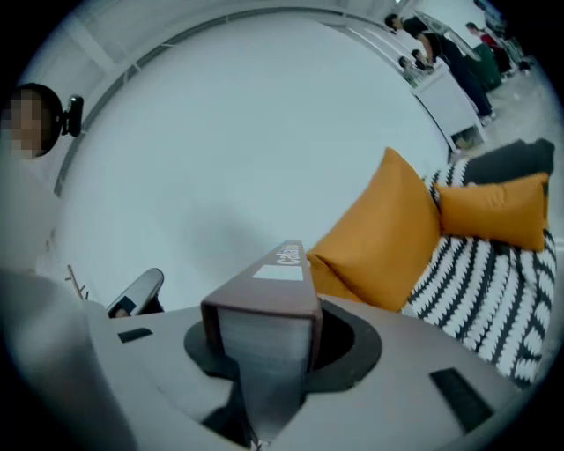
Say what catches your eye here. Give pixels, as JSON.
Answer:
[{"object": "book", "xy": [263, 303]}]

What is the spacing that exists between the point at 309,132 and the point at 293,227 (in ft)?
1.52

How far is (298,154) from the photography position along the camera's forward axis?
55.1cm

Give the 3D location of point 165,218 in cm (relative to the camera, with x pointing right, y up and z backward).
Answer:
(-52.0, 2.9, -47.5)

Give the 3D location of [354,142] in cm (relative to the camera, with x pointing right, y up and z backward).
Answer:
(37.3, 43.8, -58.8)

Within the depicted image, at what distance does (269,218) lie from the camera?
533 millimetres

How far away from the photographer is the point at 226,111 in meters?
0.51

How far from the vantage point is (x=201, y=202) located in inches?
19.63

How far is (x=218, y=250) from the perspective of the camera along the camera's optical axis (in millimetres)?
504

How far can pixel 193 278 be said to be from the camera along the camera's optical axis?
0.48m

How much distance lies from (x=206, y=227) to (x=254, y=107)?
62.3 cm

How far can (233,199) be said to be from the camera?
516 millimetres

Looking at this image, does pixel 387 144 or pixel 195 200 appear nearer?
pixel 195 200

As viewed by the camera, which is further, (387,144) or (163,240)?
(387,144)

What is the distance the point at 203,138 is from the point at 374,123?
0.96m

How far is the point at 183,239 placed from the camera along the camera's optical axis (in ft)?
1.59

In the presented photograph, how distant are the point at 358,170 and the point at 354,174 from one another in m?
0.04
